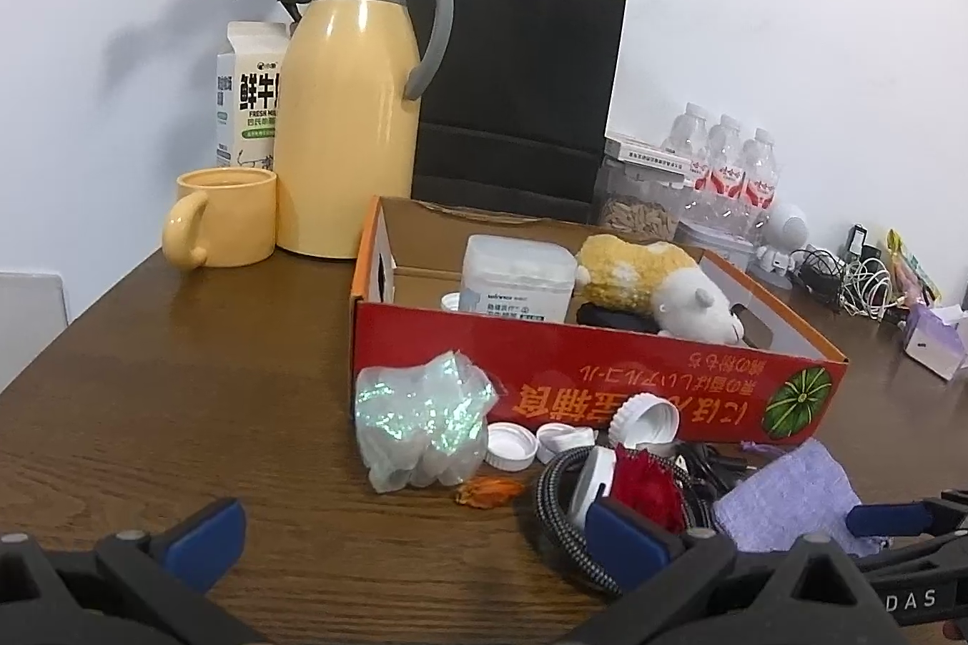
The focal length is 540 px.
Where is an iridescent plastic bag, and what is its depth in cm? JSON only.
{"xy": [422, 420], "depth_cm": 21.7}
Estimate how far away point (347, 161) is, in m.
0.451
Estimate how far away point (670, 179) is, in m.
0.553
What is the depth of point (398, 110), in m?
0.443
